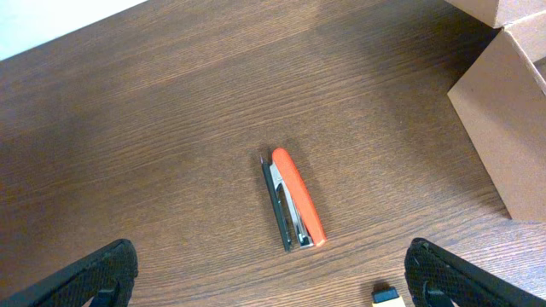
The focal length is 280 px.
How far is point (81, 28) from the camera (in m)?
0.425
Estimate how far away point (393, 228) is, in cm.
26.5
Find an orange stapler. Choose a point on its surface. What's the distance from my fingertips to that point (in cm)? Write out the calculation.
Where the fingertips would meet: pixel (270, 252), depth ≈ 9.5 cm
Orange stapler: pixel (281, 174), depth ≈ 27.7 cm
Forward = object depth − fingertip depth = 27.7 − 9.5 = 18.2 cm
Right of the fingertips ≈ 0.9 cm
Down from the fingertips ≈ -1.4 cm
Straight-line distance = √(forward² + right² + down²) = √(18.2² + 0.9² + (-1.4)²) = 18.3 cm
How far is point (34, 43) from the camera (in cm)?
43.3
